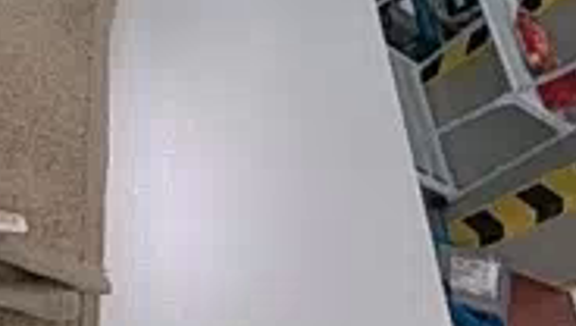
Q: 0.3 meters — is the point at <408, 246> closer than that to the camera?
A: no
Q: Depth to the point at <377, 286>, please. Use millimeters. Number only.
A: 405
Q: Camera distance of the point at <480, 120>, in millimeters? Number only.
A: 2395
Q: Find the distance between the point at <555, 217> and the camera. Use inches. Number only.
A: 88.7
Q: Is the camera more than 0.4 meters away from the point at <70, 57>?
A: no
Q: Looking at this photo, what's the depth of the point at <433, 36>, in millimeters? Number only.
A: 2726
